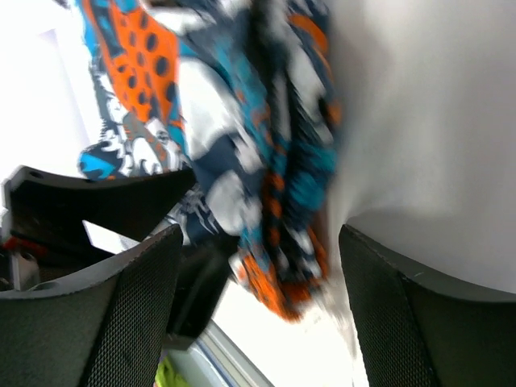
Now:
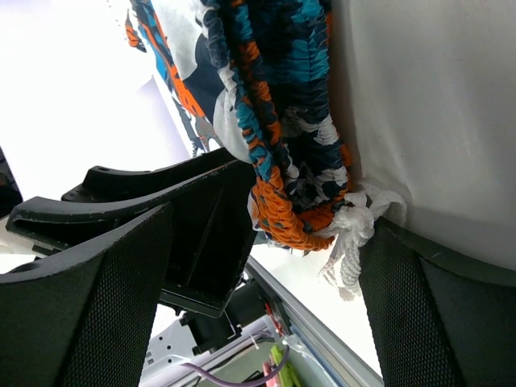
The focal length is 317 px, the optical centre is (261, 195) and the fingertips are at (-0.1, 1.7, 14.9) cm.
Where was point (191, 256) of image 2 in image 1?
[178, 310]
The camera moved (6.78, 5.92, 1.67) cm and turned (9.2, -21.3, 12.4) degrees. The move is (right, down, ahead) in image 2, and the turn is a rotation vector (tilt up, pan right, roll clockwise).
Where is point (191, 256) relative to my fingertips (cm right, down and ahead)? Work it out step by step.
In image 1: (178, 310)
Lens distortion: small
Without the rotation = (178, 310) rotated by (-9.2, 21.3, -12.4) degrees = (330, 373)
Shift in x = 330 - 191 = 139 px
Pixels from centre = 330 - 261 = 69 px
Depth = (focal length × move right - pixels from centre × move ahead) / shift = (317 × 6.78 - 69 × 1.67) / 139 = (2149.26 - 115.23) / 139 = 2034.03 / 139 = 14.6 cm
Right of the camera = (x - centre x) × depth / focal length = (191 - 261) × 14.6 / 317 = -3.2 cm
Down from the camera = (y - centre y) × depth / focal length = (256 - 195) × 14.6 / 317 = 2.8 cm
From the fingertips = (right, down, depth) - fingertips = (-3.2, 2.8, 14.6) - (-0.1, 1.7, 14.9) = (-3.1, 1.1, -0.3) cm
Between the fingers? maybe
